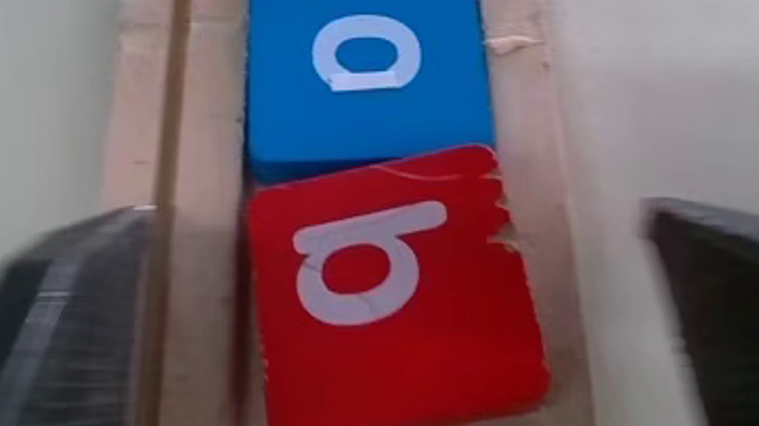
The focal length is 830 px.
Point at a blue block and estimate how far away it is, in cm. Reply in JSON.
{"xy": [342, 97], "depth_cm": 10.3}
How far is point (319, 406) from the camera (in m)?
0.084
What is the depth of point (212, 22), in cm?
11.3
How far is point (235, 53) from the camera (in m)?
0.111
